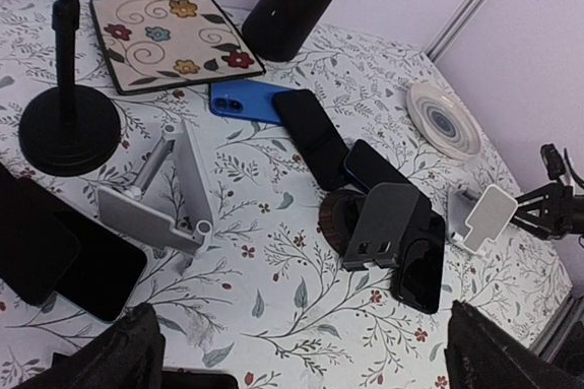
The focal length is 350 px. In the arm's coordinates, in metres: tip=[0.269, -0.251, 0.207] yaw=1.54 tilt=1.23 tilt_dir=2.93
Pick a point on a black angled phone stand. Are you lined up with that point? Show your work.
Black angled phone stand: at (68, 131)
Going straight down, the gripper lands at: (192, 370)
Error right in the picture ≈ -0.164 m
Error up in the picture ≈ 0.181 m
Picture right, in the arm's axes = (cos(yaw), sin(yaw)) = (cos(1.54), sin(1.54)) = (0.031, 1.000)
Picture up, in the arm's axes = (-sin(yaw), cos(yaw)) = (-1.000, 0.031)
Move = error right * picture right + error up * picture up = -0.164 * (0.031, 1.000) + 0.181 * (-1.000, 0.031) = (-0.186, -0.158) m
Target = tip + move = (0.269, -0.251) + (-0.186, -0.158) = (0.083, -0.409) m
Length of the move = sqrt((-0.186)^2 + (-0.158)^2) = 0.244 m
Lined up (within 0.02 m)? 0.244 >= 0.02, so no
